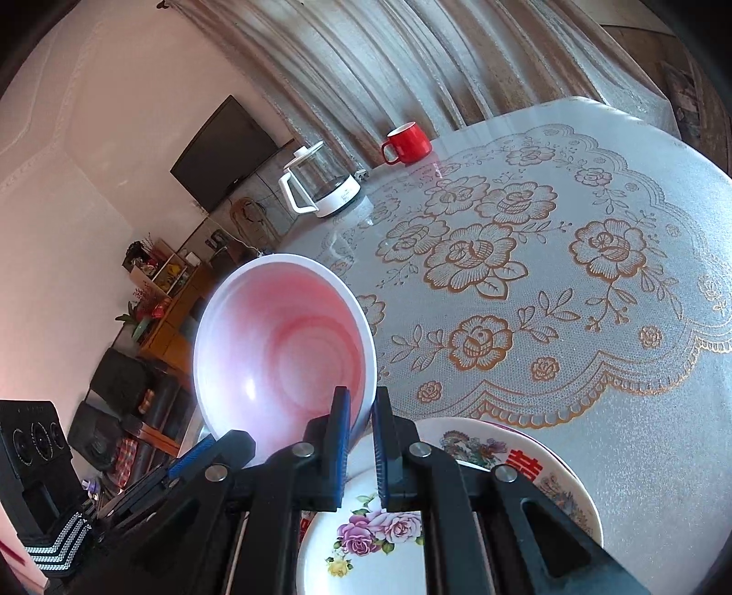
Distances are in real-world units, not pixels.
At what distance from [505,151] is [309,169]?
428mm

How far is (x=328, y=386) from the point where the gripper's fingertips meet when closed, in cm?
4.8

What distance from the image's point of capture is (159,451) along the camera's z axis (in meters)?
1.84

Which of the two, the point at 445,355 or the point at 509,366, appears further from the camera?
the point at 445,355

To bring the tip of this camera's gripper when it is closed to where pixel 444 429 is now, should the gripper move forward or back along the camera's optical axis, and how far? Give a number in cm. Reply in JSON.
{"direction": "forward", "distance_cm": 1.9}

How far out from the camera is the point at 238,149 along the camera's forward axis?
173.9 centimetres

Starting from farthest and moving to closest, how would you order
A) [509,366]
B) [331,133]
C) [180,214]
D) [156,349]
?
1. [180,214]
2. [156,349]
3. [331,133]
4. [509,366]

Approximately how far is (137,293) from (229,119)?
2.04 m

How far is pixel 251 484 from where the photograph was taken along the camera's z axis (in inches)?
2.74

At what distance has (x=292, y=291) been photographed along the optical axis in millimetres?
158

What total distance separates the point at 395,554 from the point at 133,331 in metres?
3.12

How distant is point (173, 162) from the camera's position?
72.18 inches

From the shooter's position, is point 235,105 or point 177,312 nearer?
point 235,105

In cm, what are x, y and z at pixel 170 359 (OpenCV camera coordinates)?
(-177.5, 37.5, 220.3)

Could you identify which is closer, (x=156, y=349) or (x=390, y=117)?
(x=390, y=117)

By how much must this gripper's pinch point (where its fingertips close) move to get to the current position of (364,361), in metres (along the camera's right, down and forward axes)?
(0.001, -0.019, -0.013)

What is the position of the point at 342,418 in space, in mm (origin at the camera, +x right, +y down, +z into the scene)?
(-6, 36, 99)

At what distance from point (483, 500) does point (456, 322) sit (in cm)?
19.3

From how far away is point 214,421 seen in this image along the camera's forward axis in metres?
0.14

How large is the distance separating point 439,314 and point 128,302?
311.6cm

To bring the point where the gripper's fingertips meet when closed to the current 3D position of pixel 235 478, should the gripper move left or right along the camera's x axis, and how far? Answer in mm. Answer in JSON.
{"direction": "left", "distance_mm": 39}

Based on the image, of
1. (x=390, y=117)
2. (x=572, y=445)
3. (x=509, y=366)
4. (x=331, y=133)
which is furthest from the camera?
(x=331, y=133)

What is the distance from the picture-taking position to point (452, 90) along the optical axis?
119.4cm

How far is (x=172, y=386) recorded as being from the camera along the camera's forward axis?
7.026ft

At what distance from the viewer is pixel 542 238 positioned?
23.9 cm

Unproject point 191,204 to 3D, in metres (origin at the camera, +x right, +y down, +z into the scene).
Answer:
(-1.611, -1.107, 2.177)

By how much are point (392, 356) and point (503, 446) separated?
15.2cm
